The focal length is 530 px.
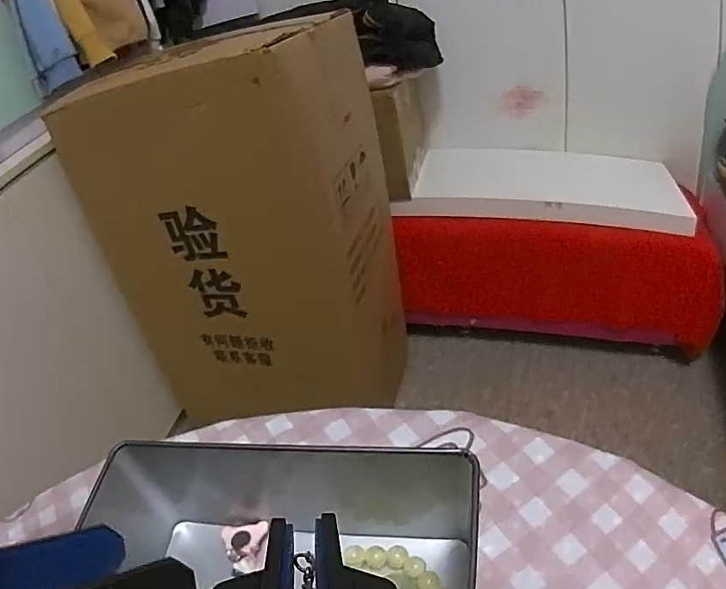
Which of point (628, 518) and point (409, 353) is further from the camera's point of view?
point (409, 353)

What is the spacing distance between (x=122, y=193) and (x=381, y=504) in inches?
30.28

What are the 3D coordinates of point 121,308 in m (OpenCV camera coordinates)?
(-0.473, 0.014, 0.978)

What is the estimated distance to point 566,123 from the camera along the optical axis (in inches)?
50.30

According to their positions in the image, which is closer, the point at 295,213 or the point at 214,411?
the point at 295,213

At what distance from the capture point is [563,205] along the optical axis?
1.088 metres

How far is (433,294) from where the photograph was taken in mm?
1236

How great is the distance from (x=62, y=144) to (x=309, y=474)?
0.811 meters

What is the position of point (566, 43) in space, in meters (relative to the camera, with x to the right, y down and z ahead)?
(0.506, -0.639, 1.148)

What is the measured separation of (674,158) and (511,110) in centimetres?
45.7

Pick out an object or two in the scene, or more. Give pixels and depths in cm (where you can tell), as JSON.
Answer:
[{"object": "tin", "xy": [292, 451], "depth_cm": 18.2}, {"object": "red bench", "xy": [551, 269], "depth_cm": 112.0}, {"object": "tall cardboard box", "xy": [240, 226], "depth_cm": 79.7}, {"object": "thin chain necklace", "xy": [307, 579]}]

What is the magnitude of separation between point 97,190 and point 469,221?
741 millimetres

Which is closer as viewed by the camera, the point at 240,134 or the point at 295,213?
the point at 240,134

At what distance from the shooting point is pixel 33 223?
30.00 inches

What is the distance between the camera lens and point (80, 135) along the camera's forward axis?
0.744 metres

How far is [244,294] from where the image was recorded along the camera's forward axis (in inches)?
34.94

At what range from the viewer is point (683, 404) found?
1086 mm

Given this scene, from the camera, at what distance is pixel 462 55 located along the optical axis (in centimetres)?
124.2
